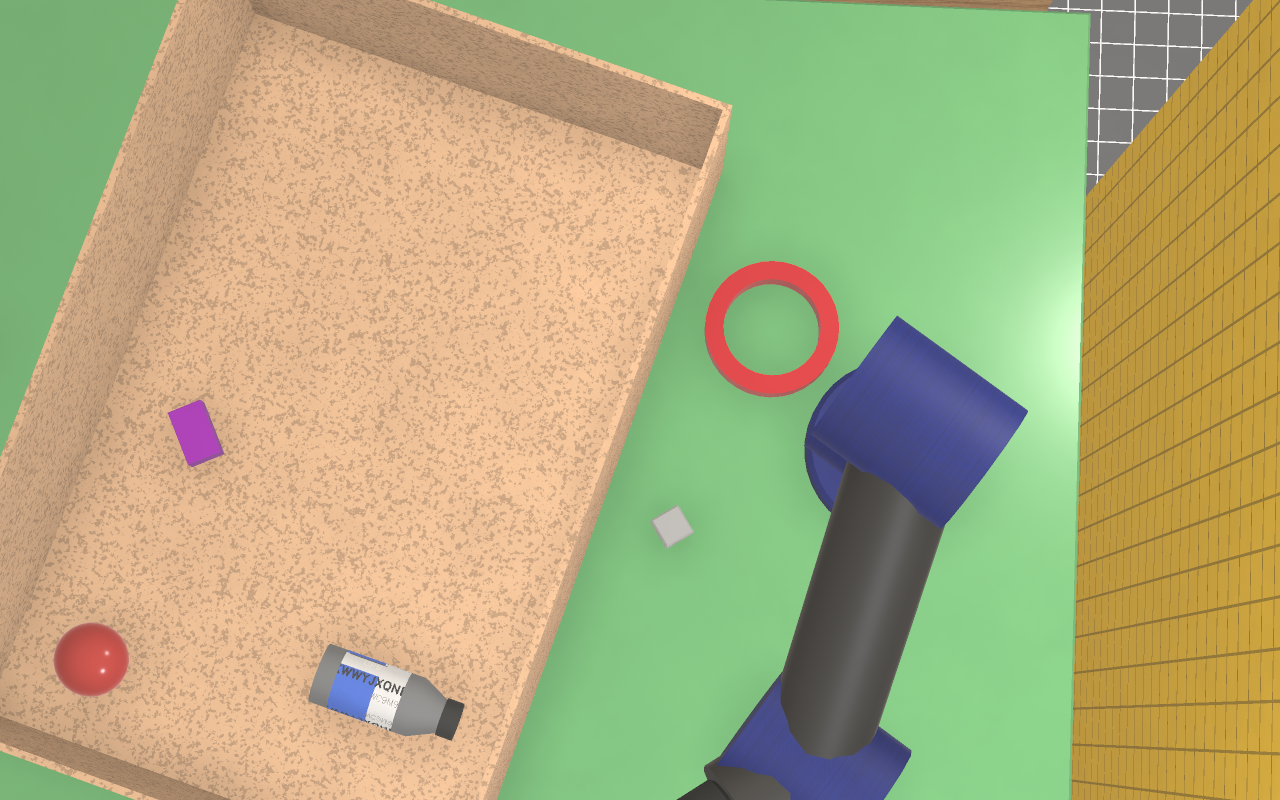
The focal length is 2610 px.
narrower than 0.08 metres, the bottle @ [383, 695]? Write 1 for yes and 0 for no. 1
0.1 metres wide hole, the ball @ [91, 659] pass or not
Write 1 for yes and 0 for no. 1
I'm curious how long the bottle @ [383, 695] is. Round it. 0.1 metres
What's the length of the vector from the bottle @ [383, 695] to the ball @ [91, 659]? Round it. 0.2 metres
